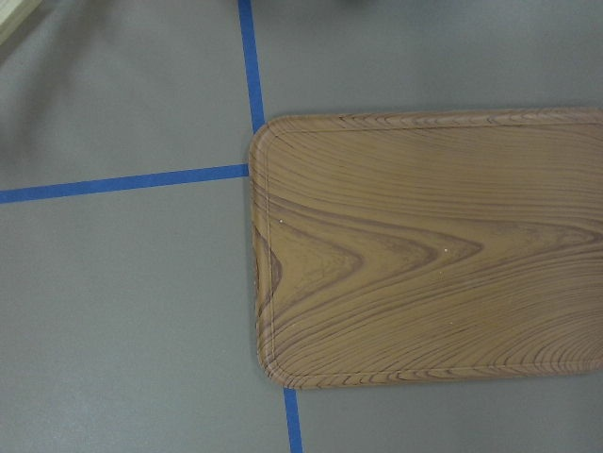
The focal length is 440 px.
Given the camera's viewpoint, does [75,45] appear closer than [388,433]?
Yes

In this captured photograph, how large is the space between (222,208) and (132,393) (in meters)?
0.17

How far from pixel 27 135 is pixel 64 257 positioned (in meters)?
0.10

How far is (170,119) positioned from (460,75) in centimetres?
23.2

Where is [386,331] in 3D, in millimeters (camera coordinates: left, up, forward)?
(-68, -82, 349)

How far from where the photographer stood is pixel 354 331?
0.35 metres

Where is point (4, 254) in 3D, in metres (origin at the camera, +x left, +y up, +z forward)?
(0.233, -0.020, 0.342)

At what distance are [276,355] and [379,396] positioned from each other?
0.301 ft

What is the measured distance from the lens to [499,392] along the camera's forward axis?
0.36 metres

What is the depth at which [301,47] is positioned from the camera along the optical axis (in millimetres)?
344

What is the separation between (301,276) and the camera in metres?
0.34

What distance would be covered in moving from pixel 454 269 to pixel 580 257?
0.10 metres

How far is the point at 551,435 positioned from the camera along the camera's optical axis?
365mm

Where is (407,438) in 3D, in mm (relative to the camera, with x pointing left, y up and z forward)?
(-87, -172, 361)

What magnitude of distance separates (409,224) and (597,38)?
216mm

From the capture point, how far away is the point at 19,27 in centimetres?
33.2

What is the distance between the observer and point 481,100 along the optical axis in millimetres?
350

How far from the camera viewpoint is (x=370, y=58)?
0.35 metres

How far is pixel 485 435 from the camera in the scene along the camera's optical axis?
36.3cm
